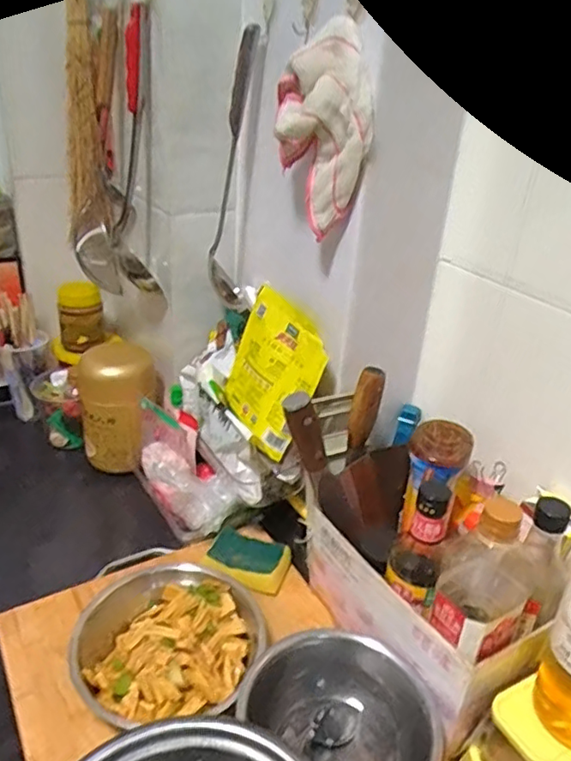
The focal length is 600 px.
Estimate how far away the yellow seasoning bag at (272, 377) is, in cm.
74.2
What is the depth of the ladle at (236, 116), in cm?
78.4
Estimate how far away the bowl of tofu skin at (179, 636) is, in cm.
62.8
